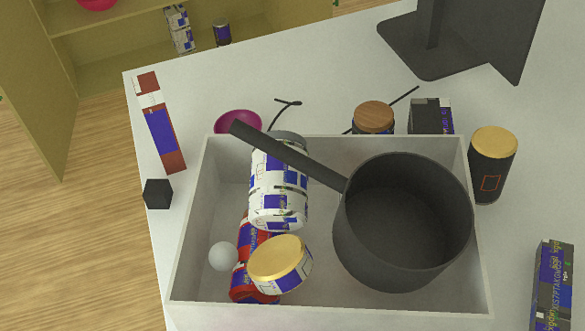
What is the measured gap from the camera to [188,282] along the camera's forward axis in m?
0.76

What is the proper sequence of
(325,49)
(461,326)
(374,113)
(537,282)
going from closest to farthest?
1. (461,326)
2. (537,282)
3. (374,113)
4. (325,49)

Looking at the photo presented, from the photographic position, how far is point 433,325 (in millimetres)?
658

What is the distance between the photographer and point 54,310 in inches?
58.23

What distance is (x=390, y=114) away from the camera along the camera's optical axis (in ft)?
2.94

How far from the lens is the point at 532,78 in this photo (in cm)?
107.8

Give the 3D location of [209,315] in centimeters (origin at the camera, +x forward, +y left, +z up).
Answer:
(68.7, 10.6, -19.3)

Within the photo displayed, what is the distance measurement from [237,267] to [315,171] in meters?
0.18

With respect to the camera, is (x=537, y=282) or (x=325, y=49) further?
(x=325, y=49)

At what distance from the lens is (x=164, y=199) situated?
35.63 inches

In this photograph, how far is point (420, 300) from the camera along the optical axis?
30.70 inches

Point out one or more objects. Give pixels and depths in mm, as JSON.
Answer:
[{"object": "cube", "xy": [157, 194], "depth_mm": 900}, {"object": "box", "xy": [159, 122], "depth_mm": 885}, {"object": "monitor", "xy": [473, 11], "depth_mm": 995}]

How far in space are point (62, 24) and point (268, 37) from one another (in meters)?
1.01

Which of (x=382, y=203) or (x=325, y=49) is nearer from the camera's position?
(x=382, y=203)

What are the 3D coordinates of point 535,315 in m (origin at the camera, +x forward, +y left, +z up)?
(0.725, -0.322, -0.200)

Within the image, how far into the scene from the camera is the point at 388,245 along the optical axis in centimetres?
76.4

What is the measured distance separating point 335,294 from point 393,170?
0.20 meters

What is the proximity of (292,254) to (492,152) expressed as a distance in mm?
335
